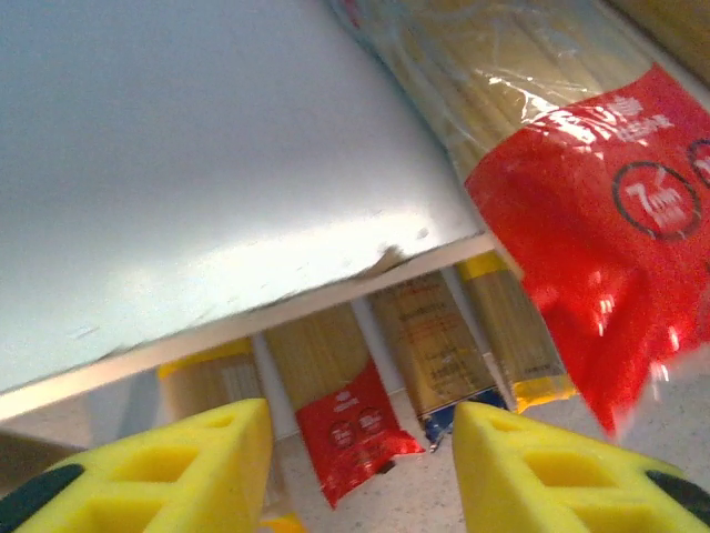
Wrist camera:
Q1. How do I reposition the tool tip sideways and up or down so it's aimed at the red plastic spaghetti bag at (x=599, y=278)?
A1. right by 5.6 centimeters / up by 2.4 centimeters

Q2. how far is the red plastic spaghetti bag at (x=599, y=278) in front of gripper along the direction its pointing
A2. 2.3 centimeters

